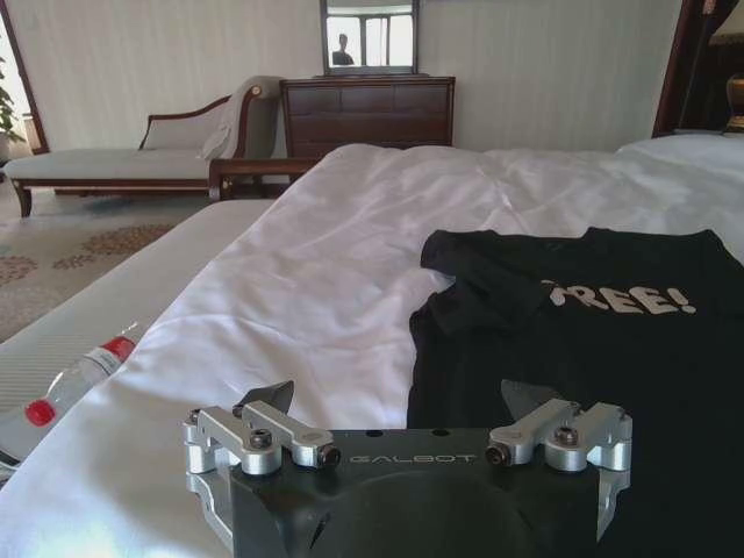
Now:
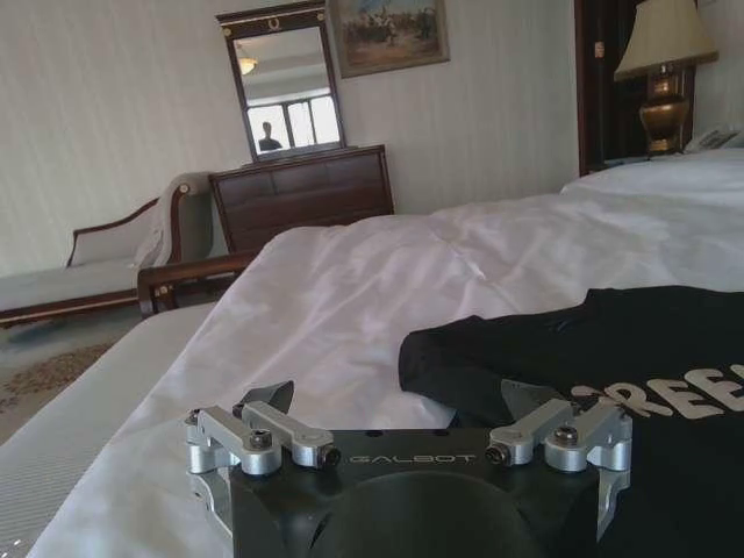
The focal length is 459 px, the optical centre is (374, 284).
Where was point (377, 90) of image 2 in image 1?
[459, 17]
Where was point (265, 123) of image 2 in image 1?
[342, 35]
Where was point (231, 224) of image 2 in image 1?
[294, 133]
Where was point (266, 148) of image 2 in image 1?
[339, 62]
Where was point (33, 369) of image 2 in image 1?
[105, 234]
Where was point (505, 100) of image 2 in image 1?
[590, 48]
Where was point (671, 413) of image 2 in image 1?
[607, 307]
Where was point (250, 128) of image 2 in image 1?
[326, 38]
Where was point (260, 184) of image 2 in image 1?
[328, 98]
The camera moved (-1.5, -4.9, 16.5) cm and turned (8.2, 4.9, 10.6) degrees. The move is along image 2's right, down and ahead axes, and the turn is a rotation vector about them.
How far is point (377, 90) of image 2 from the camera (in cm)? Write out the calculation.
Match in image 1: (459, 17)
Lens distortion: small
Corrected for the turn = (459, 17) rotated by (-8.2, -4.9, -10.6) degrees = (374, 93)
Parallax in x = 374 - 377 = -3 px, too small to triangulate
Depth by eye ≈ 334.1 cm
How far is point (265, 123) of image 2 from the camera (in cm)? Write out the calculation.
Match in image 1: (342, 35)
Lens distortion: small
Corrected for the turn = (342, 35) rotated by (-8.2, -4.9, -10.6) degrees = (268, 124)
Parallax in x = 268 - 265 = 3 px, too small to triangulate
Depth by eye ≈ 329.9 cm
